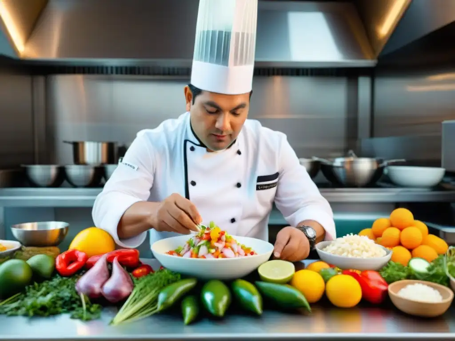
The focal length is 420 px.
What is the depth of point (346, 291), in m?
1.16
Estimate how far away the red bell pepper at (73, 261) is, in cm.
138.8
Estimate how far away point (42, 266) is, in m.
1.32
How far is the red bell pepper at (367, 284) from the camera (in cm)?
119.8
